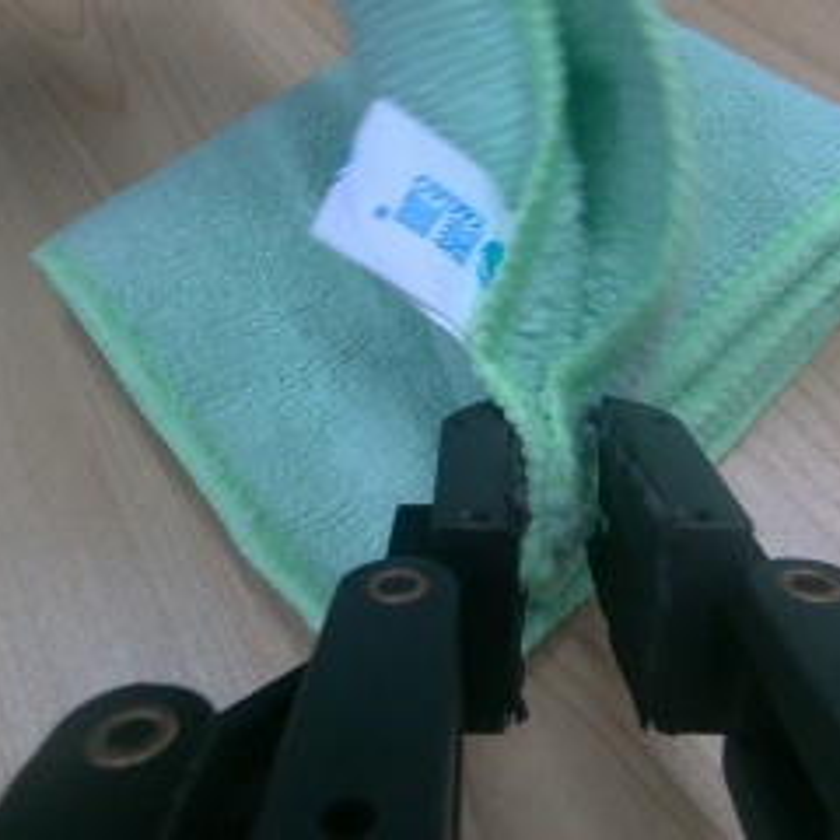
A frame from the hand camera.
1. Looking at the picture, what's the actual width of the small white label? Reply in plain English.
Something like 0.024 m.
